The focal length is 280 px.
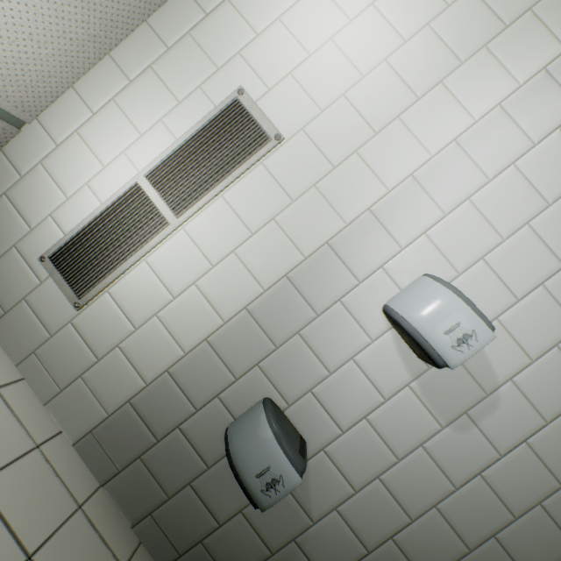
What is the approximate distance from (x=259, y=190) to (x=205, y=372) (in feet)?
3.02

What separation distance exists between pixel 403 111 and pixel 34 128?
1.85 m

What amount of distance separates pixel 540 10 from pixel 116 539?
10.2ft

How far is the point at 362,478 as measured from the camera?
1308mm

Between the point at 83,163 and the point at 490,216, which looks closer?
the point at 490,216

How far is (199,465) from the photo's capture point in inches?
53.8

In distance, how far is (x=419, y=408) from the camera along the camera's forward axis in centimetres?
129

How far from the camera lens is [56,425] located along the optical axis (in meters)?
1.42

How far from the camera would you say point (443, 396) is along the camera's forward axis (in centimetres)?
129

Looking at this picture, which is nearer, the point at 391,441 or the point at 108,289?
the point at 391,441

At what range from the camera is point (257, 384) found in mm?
1350

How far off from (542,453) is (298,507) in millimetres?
1126

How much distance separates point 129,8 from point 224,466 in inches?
87.8

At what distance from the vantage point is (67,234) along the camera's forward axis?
142cm

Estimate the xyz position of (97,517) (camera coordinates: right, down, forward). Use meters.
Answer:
(-0.84, 1.10, 1.30)

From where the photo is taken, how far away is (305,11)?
4.44 feet

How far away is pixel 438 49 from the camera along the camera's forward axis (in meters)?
1.30

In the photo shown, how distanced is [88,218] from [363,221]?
1.35 meters

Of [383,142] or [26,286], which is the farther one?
[26,286]

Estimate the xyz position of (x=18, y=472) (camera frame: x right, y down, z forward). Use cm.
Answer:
(-109, 80, 117)

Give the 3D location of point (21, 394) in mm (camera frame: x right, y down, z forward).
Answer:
(-1272, 557, 1377)
